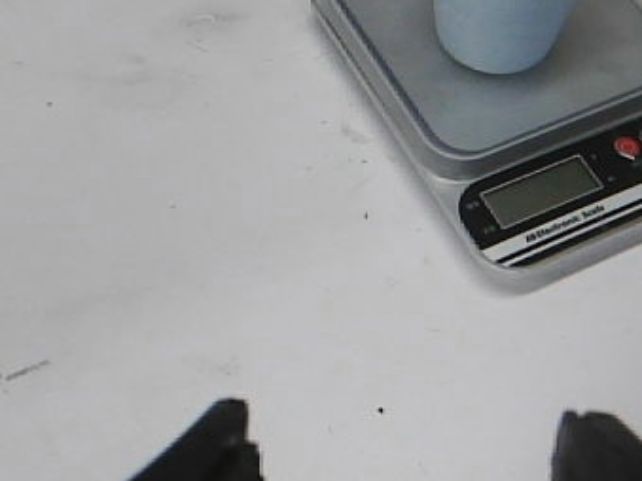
Q1. what is distance between the scale at (595, 186) and point (108, 372)
A rough figure will do. Reply in plain English.
A1. Around 224 millimeters, point to point.

Q2. For this image, determine the depth of point (156, 76). A rough figure will do. Reply in plain English.
A2. About 477 millimeters.

Q3. So how far away from us is the scale at (595, 186) in this picture? A rough figure will do. Reply in plain English.
A3. It's 410 millimeters away.

